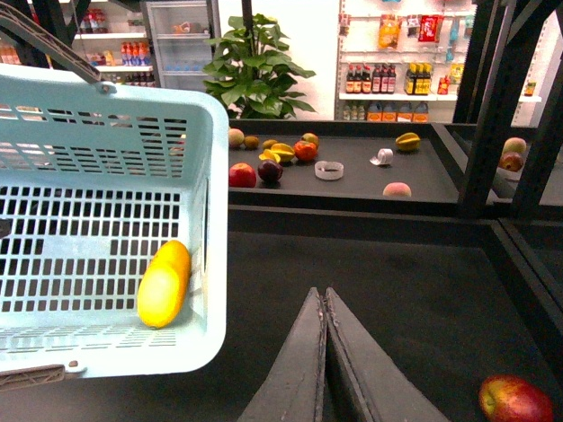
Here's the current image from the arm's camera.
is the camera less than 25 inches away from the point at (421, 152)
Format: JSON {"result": false}
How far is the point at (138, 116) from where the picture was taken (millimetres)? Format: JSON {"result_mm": 398}
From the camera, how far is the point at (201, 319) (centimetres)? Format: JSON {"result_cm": 37.5}
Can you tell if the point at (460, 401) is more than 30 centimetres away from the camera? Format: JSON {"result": true}
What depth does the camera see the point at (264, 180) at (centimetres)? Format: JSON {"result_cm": 118.8}
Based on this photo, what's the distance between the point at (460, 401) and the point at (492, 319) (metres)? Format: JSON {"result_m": 0.205}
